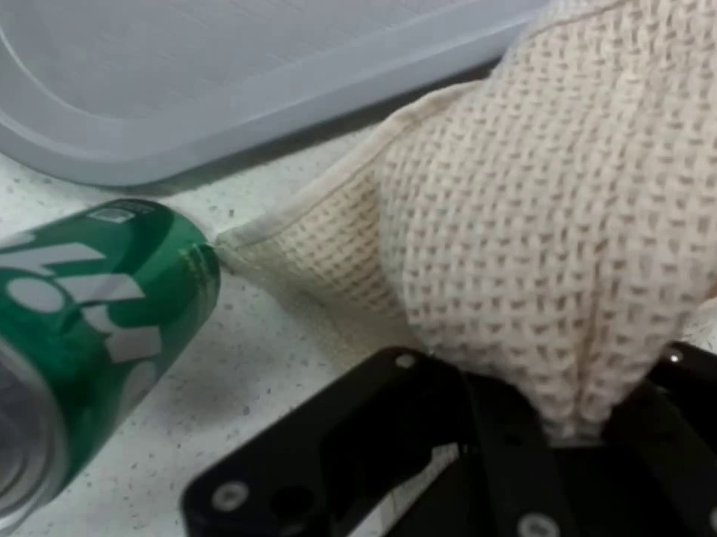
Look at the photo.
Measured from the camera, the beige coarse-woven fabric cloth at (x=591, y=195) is 10.2 centimeters away.
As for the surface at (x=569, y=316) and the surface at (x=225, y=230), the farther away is the surface at (x=225, y=230).
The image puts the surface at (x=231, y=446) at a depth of 23.3 centimeters.
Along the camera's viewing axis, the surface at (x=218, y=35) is 18.3 centimeters out.
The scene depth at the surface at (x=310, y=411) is 10.3 centimeters.
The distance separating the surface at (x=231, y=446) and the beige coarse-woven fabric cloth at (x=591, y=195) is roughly 18.5 centimeters.
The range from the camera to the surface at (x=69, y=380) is 11.3 centimeters.
